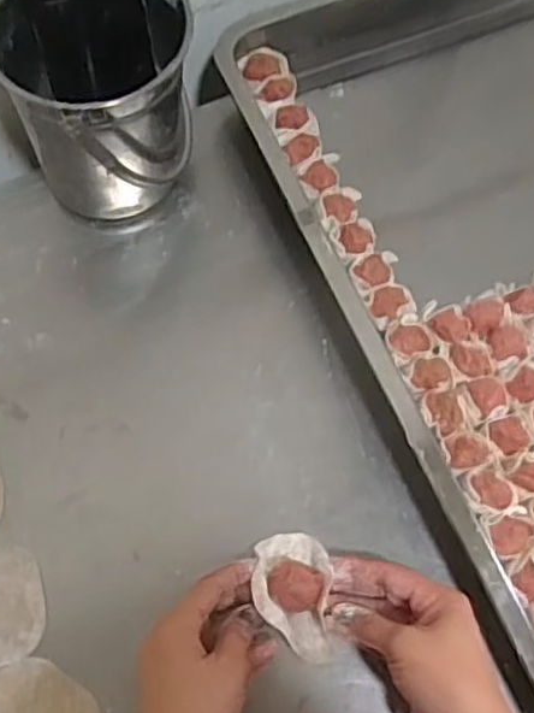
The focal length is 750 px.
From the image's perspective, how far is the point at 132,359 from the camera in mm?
549

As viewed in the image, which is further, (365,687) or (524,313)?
(524,313)

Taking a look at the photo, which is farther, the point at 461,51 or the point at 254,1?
the point at 461,51

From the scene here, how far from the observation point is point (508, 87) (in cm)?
76.3

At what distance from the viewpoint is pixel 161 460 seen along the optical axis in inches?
20.22

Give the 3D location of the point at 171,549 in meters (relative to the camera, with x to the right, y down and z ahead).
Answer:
(-0.064, 0.129, 0.490)

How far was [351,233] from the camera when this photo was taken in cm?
56.6

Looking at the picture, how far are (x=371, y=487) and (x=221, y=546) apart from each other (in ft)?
0.364

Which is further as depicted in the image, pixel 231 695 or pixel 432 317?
pixel 432 317

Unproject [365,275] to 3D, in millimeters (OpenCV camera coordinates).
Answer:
(68, -56, 553)

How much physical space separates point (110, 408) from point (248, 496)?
0.383 feet

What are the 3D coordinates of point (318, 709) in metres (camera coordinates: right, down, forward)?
(0.033, 0.221, 0.454)

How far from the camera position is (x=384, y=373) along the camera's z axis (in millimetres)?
504

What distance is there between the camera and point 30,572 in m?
0.477

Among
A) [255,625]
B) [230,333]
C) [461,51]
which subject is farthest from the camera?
[461,51]

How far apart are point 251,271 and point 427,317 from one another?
0.451 feet

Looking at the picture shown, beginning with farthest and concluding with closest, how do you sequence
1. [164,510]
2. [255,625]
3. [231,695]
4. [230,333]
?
1. [230,333]
2. [164,510]
3. [255,625]
4. [231,695]

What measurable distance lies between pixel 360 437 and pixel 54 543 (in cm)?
22.4

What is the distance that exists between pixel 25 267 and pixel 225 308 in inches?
6.23

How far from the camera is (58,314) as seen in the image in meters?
0.563

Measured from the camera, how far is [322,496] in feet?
1.681

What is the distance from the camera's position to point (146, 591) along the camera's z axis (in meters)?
0.477

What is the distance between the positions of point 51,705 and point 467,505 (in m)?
0.292
